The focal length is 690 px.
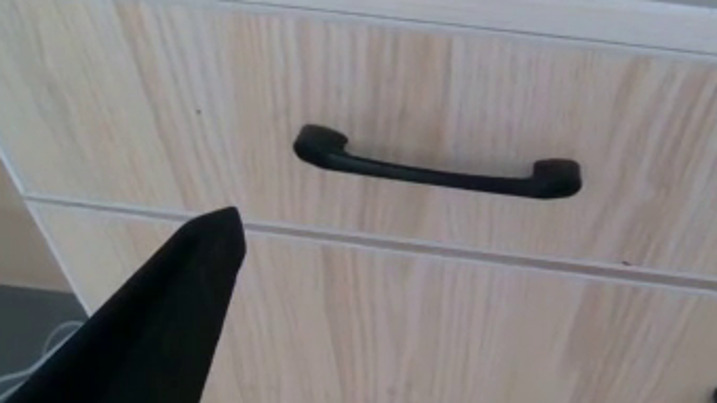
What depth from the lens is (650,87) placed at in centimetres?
25.4

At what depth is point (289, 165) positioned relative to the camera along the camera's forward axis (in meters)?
0.324

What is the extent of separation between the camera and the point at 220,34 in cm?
28.4

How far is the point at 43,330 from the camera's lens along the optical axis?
1.330m

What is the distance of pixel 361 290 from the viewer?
381mm

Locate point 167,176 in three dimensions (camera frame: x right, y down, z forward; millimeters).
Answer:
(-86, -11, 349)

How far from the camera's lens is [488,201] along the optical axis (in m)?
0.312

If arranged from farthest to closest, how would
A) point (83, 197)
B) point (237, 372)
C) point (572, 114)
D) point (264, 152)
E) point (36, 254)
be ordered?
point (36, 254) > point (237, 372) > point (83, 197) > point (264, 152) > point (572, 114)

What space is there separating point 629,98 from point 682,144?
32mm

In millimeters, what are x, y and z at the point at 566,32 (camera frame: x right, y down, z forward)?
(75, -60, 247)

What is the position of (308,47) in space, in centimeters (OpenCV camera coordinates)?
(-1.7, -5.8, 27.8)

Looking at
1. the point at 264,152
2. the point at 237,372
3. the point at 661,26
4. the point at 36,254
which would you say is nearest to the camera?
the point at 661,26

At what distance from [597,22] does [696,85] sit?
4.7 cm

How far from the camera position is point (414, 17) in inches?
10.13

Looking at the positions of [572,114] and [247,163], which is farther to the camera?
[247,163]

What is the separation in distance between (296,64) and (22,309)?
125.0 centimetres

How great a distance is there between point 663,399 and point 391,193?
223 mm

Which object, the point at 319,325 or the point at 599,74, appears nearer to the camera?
the point at 599,74

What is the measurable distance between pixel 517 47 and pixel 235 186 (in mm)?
152

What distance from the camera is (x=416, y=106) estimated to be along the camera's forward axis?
0.286 meters

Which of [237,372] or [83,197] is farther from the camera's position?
[237,372]

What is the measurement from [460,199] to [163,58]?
0.443 feet

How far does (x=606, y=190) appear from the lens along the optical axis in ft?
0.963
